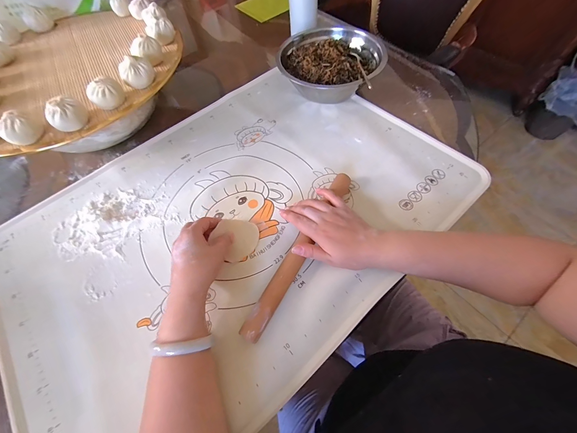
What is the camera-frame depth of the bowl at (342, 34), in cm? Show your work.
Edge pixels: (276, 62), (387, 62)
True size across the view ≈ 22.9 cm
Apparent size = 387 − 276 = 111 px
Focal length ≈ 250 px
Distance = focal length × true size / apparent size = 250 × 22.9 / 111 = 51.6 cm
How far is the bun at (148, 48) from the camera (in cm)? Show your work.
Edge pixels: (131, 43), (162, 59)
True size across the view ≈ 5.7 cm
Apparent size = √((162 − 131)² + (59 − 43)²) = 35 px
Distance = focal length × true size / apparent size = 250 × 5.7 / 35 = 40.7 cm
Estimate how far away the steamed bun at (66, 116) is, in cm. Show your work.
Edge pixels: (44, 114), (88, 114)
True size across the view ≈ 6.1 cm
Apparent size = 88 − 44 = 44 px
Distance = focal length × true size / apparent size = 250 × 6.1 / 44 = 34.7 cm
